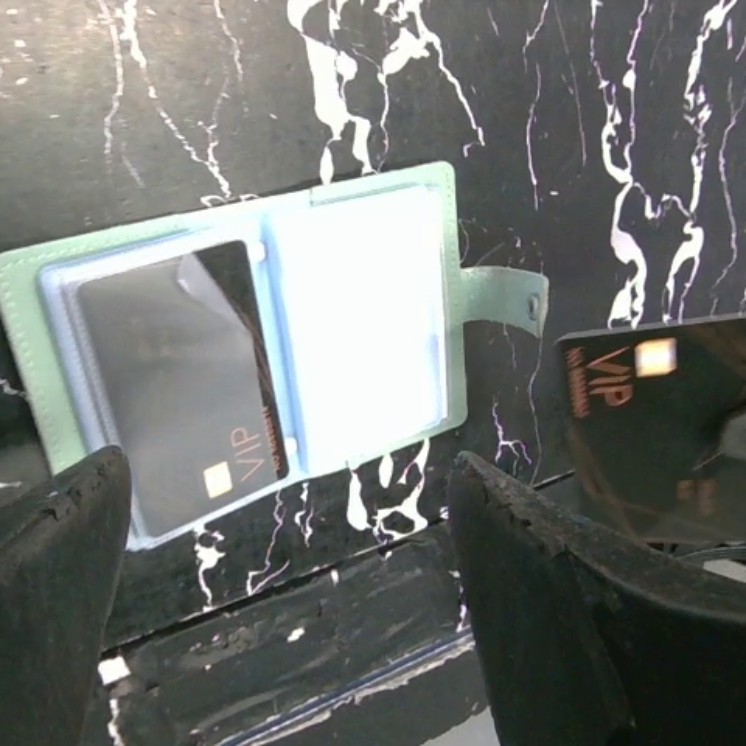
Q: The card holder @ (238, 338) — how far ahead of the fingertips along the approach axis? In mm, please.
A: 64 mm
Q: How far forward along the tool axis does the dark credit card @ (659, 379) sit relative to the gripper's fingertips? In mm, please.
A: 43 mm
Q: Which way is the dark credit card @ (659, 379) from the fingertips, left or right, and how far? In mm, please.
A: right by 108 mm
Q: Do you need to move left to be aligned with the card holder @ (238, 338)? (Y/N)
A: Y
